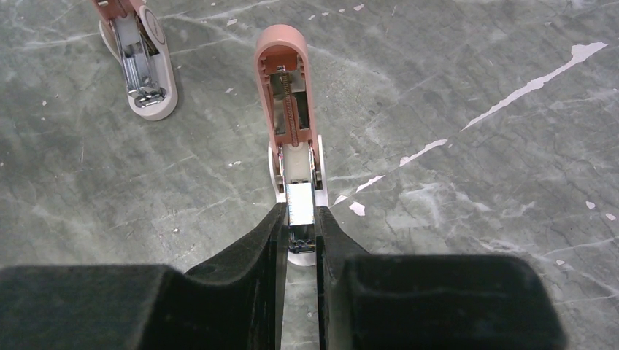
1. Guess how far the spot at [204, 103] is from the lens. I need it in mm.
roughly 193 mm
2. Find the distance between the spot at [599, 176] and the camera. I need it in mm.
roughly 168 mm
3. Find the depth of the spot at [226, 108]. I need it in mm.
roughly 191 mm
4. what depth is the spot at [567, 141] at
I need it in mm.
roughly 173 mm
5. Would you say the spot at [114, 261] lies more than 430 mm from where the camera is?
nope
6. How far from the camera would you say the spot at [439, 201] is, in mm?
roughly 170 mm
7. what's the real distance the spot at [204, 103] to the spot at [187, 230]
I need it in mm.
roughly 77 mm
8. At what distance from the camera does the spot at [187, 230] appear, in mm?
roughly 176 mm
